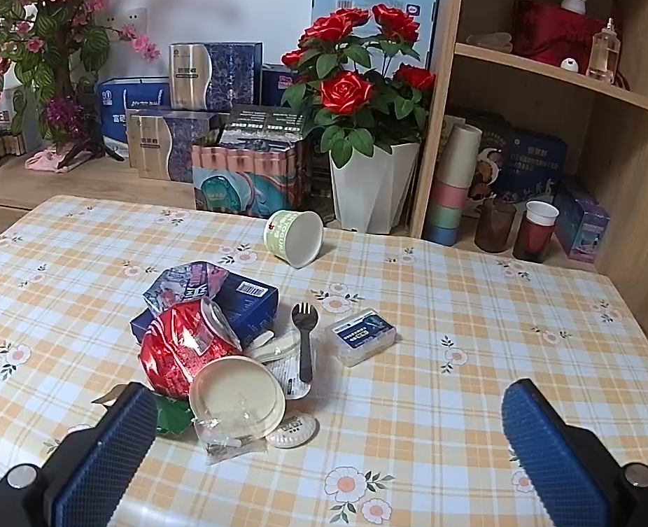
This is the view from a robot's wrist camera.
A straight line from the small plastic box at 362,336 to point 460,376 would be 13.0 centimeters long.
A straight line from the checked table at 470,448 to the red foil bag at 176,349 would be 31.9 centimeters long.
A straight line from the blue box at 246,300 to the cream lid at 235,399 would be 14.4 centimeters long.
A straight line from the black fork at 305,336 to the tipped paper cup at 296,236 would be 21.7 centimeters long.
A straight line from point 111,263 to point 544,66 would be 74.9 centimeters long.
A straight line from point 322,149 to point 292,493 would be 51.3 centimeters long.
